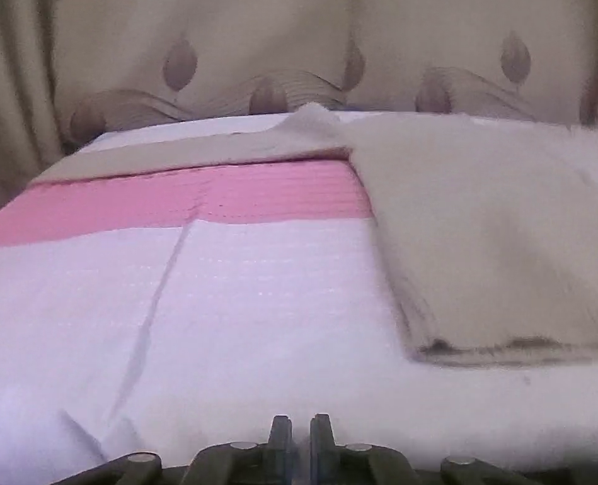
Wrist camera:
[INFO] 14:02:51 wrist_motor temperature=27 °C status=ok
How far away from the viewer does the surface at (270, 246) sit? Give it in metres. Just the number. Answer: 0.294
What is the distance between the camera and the beige knit sweater at (530, 248)? Give it in metres. Just the number. Answer: 0.273
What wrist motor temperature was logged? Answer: The logged wrist motor temperature was 27 °C.
Estimate the distance from the camera to the beige curtain at (246, 21). Give it in metres. Just the number. Answer: 0.640
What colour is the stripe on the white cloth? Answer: Pink.
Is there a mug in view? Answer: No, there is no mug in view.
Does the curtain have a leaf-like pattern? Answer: Yes, the curtain has leaf-like shapes on it.
